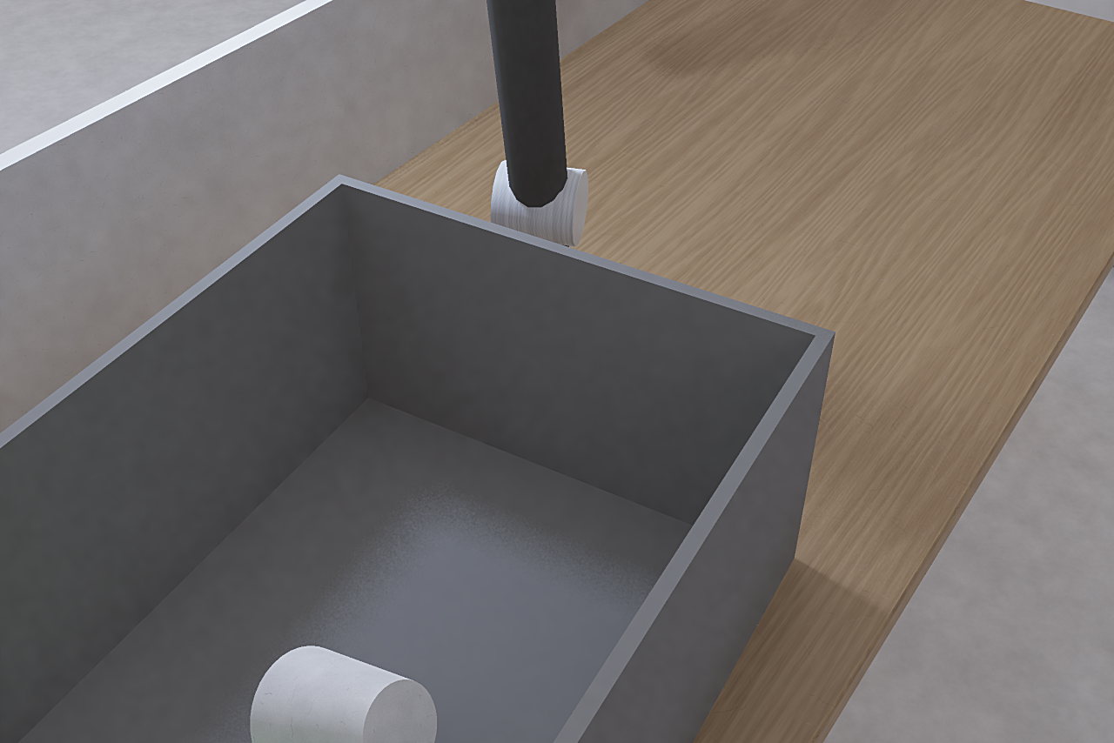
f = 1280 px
Less than 600 mm between the lens and point x=903, y=310? No
Checking: how far is point x=218, y=692 from my camera right now? Roughly is fine. 877 mm
In terms of depth, which comes first from the camera: point x=966, y=585 or point x=538, y=375? Point x=538, y=375
How far is point x=12, y=138 from me, looking through this camera? Roughly is fine. 3029 mm
